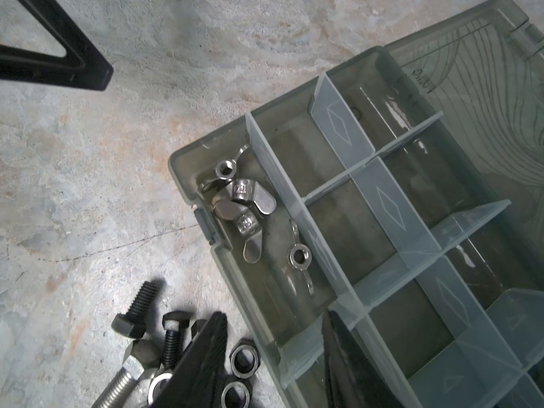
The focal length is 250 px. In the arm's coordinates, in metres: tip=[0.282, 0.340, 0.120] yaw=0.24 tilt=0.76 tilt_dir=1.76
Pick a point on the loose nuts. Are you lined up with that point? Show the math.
Loose nuts: pixel (244, 359)
Where the gripper would land, going straight down: (262, 292)
Offset right in the picture ≈ -0.014 m
Offset up in the picture ≈ -0.045 m
Picture right, in the arm's axes = (cos(yaw), sin(yaw)) = (cos(0.24), sin(0.24)) = (0.971, 0.238)
Picture up, in the arm's axes = (-sin(yaw), cos(yaw)) = (-0.238, 0.971)
Move = offset right × picture right + offset up × picture up = -0.014 × (0.971, 0.238) + (-0.045) × (-0.238, 0.971) = (-0.003, -0.047) m
Target = tip + move = (0.282, 0.340) + (-0.003, -0.047) = (0.279, 0.293) m
Length of the move = √((-0.003)² + (-0.047)²) = 0.047 m
Lined up (within 0.02 m)? 0.047 ≥ 0.02, so no
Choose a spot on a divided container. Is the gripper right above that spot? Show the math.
Divided container: pixel (408, 340)
Where the gripper would land, going straight down: (262, 292)
Offset right in the picture ≈ 0.113 m
Offset up in the picture ≈ -0.035 m
Picture right, in the arm's axes = (cos(yaw), sin(yaw)) = (cos(0.24), sin(0.24)) = (0.971, 0.238)
Picture up, in the arm's axes = (-sin(yaw), cos(yaw)) = (-0.238, 0.971)
Move = offset right × picture right + offset up × picture up = 0.113 × (0.971, 0.238) + (-0.035) × (-0.238, 0.971) = (0.118, -0.007) m
Target = tip + move = (0.282, 0.340) + (0.118, -0.007) = (0.400, 0.333) m
Length of the move = √(0.118² + (-0.007)²) = 0.118 m
Lined up (within 0.02 m)? 0.118 ≥ 0.02, so no
